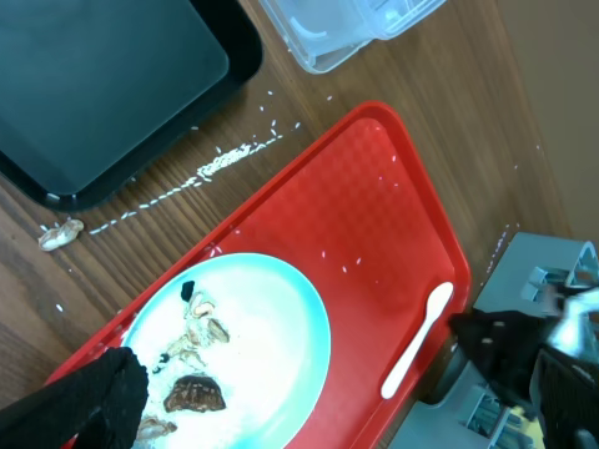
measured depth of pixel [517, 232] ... 60.1cm
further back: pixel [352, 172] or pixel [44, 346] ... pixel [352, 172]
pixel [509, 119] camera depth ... 57.4cm
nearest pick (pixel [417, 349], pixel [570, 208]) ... pixel [417, 349]
